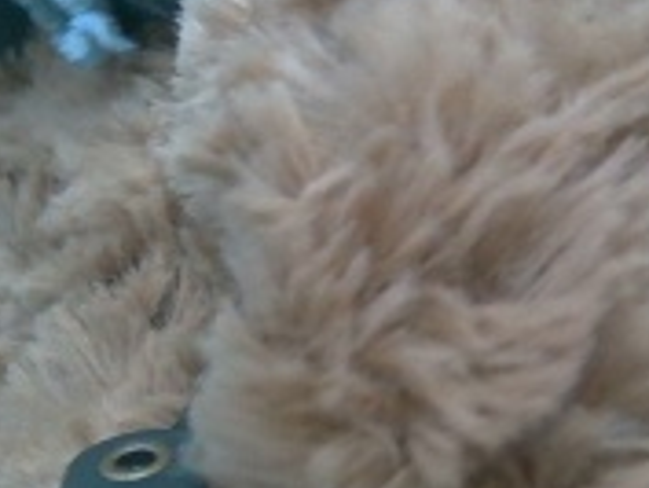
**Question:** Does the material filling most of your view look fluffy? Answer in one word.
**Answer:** Yes

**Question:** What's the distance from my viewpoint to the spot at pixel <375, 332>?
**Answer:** About 2.6 inches.

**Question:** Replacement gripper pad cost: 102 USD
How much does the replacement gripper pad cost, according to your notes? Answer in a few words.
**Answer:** 102 USD

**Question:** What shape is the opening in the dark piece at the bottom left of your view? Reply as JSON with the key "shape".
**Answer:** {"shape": "round"}

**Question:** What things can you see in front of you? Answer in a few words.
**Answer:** Tan fluffy material, a dark piece with a metal ring, and something light blue

